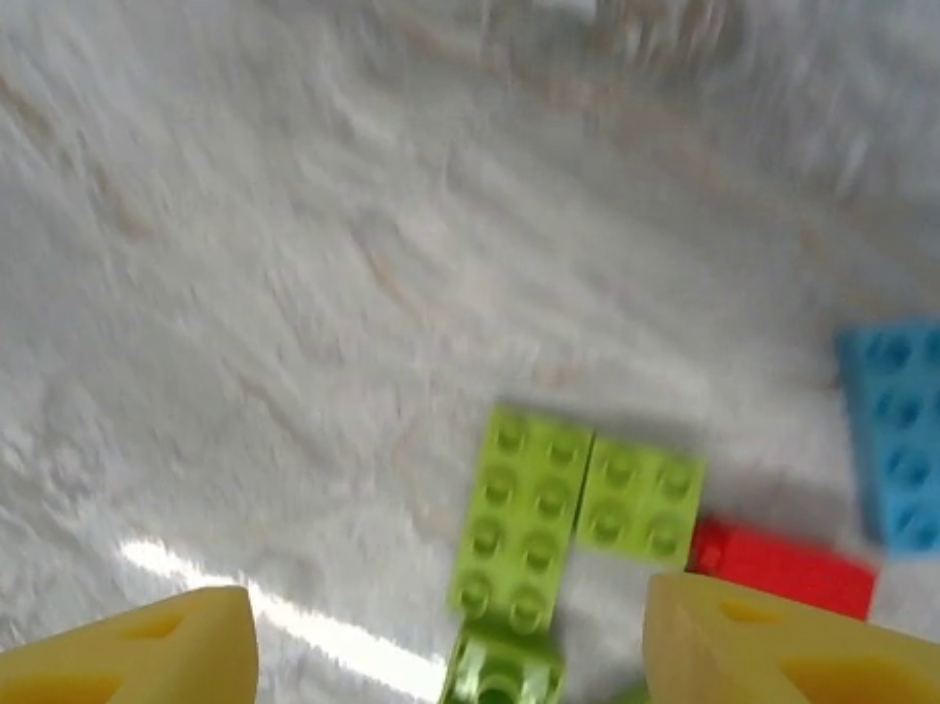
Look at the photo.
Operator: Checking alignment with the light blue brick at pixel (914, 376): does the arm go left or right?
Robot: Right
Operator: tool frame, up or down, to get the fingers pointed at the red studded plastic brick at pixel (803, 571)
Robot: Down
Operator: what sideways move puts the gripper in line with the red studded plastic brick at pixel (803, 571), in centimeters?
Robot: Right 9.4 cm
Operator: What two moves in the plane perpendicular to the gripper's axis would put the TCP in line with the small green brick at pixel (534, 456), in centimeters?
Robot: Right 2.8 cm and down 6.9 cm
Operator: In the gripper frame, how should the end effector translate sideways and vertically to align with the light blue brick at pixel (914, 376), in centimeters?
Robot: Right 13.0 cm and down 3.7 cm
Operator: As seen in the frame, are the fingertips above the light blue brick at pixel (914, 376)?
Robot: No
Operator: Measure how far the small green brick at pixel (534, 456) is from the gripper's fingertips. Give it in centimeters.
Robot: 15.0 cm
